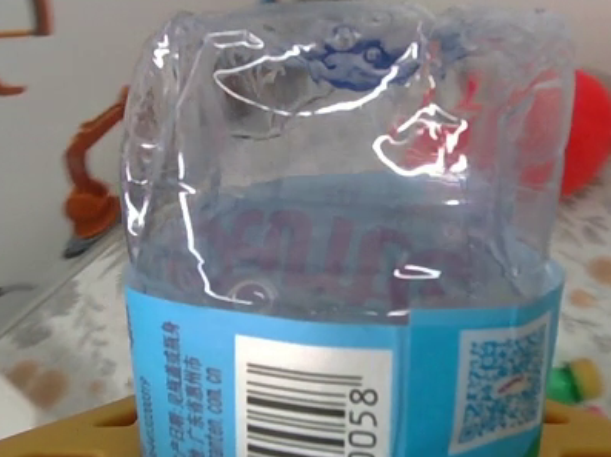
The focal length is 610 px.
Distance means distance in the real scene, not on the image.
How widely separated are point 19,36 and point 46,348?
322mm

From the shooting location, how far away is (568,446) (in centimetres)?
7.2

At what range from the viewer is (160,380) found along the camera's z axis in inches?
2.40

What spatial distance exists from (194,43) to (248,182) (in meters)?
0.017

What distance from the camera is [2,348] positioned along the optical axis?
0.665 metres

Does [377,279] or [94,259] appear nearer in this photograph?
[377,279]

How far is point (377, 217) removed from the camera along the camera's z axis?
0.060m

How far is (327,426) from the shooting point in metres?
0.054

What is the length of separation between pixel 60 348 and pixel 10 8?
34.6 centimetres

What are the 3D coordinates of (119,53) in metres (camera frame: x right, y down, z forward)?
(-0.213, -0.201, 0.690)

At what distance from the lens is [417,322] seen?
51 millimetres

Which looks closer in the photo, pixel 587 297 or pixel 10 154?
pixel 587 297

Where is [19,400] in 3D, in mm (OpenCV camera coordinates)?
(-235, 141, 511)

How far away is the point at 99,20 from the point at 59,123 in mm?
124

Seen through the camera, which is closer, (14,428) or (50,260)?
(14,428)

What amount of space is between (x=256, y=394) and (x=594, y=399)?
1.498 feet

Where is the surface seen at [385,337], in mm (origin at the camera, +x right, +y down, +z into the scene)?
(7, 9, 51)

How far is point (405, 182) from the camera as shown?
0.062 metres

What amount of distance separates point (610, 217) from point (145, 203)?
582mm

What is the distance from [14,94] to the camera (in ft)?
2.081

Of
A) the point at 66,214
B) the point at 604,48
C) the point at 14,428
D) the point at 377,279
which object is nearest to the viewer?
the point at 377,279

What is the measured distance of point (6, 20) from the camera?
594mm

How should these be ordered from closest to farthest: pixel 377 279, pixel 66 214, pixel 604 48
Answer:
pixel 377 279 → pixel 604 48 → pixel 66 214
